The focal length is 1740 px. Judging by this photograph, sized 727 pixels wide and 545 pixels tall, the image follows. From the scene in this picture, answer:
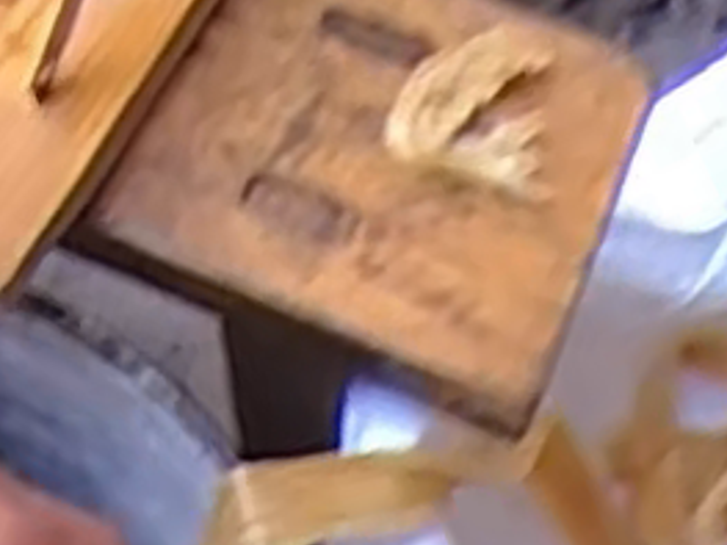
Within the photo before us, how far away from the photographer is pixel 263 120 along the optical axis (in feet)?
1.623

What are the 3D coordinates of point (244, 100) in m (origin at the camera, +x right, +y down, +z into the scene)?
(-0.034, -0.049, 0.494)

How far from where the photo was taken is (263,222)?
481 mm

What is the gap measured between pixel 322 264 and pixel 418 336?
33 mm

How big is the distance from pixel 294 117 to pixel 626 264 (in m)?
0.172

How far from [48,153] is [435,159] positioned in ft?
0.357

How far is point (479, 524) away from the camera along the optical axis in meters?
0.681

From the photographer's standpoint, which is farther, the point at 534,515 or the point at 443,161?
the point at 534,515

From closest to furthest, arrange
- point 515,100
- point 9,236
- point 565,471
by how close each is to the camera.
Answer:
point 9,236, point 515,100, point 565,471

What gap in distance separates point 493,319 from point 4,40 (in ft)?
0.516

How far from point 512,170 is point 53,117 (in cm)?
12.9

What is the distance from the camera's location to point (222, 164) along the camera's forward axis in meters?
0.487

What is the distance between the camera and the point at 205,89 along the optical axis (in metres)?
0.494

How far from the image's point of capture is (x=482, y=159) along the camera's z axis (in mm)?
492

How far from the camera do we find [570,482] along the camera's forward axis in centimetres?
68.7

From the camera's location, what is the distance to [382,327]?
47.4 cm

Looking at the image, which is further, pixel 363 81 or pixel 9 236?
pixel 363 81

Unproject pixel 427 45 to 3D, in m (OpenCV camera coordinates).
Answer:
(0.019, -0.067, 0.514)

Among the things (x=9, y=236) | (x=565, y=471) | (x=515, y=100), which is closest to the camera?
(x=9, y=236)

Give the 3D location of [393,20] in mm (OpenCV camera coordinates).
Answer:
(9, -75, 514)

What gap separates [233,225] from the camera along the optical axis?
480 millimetres

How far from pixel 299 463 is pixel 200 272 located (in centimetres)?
5.9
